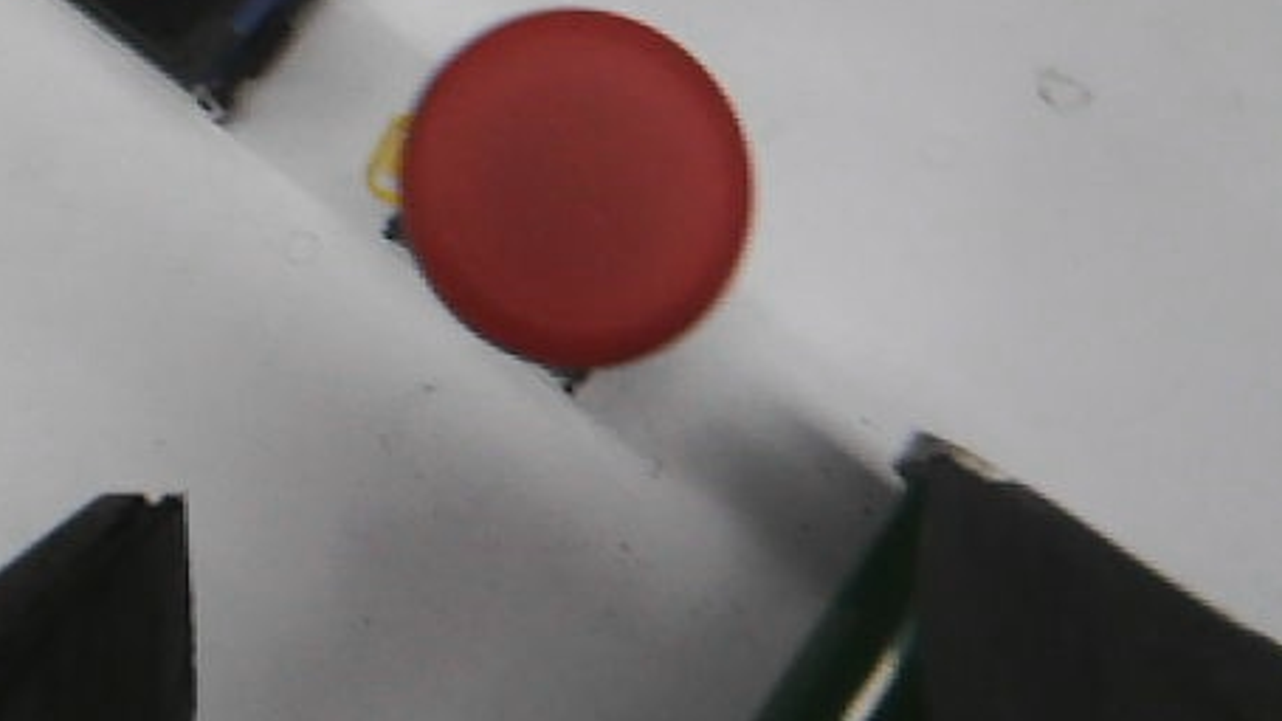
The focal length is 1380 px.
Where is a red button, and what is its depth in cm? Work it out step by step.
Pixel: (579, 159)
Edges: (576, 12), (576, 367)
Size in pixels = 367 − 12 = 355 px
Physical size ≈ 3.8 cm
Distance from the camera = focal length × physical size / size in pixels = 1380 × 3.8 / 355 = 14.8 cm
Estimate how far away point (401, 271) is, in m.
0.22
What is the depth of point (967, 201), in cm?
23.0
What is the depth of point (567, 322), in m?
0.15
